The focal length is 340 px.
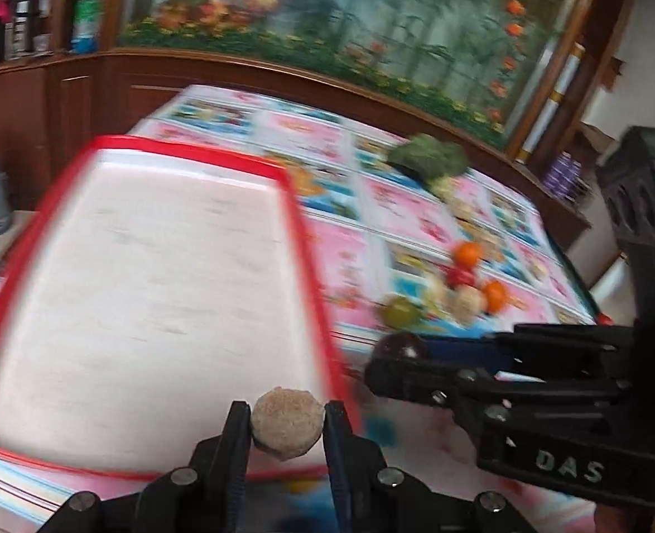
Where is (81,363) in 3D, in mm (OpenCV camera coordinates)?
(-135, 49, 148)

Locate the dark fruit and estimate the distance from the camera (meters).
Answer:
[399, 348], 0.151 meters

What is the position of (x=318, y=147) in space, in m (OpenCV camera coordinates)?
(-0.009, -0.179, 0.495)

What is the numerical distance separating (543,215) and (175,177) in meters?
1.614

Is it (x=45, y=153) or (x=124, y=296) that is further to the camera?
(x=45, y=153)

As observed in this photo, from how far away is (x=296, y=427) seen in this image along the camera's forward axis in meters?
0.100

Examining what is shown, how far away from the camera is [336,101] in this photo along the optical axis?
3.950 ft

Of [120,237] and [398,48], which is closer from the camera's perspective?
[120,237]

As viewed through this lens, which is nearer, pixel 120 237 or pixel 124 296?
pixel 124 296

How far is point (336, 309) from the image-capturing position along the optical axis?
10.17 inches

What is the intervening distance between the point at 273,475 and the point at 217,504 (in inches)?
3.96

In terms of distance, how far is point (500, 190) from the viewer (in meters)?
0.660

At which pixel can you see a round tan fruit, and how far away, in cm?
(288, 429), 10.0 cm

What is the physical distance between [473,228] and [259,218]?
34.2 cm

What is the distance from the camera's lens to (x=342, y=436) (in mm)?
93

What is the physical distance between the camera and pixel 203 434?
0.151 m

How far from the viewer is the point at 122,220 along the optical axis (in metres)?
0.239

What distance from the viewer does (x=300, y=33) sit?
3.609ft

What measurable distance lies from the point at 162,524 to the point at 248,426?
52mm

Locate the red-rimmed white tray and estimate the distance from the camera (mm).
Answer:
(157, 284), 208 mm
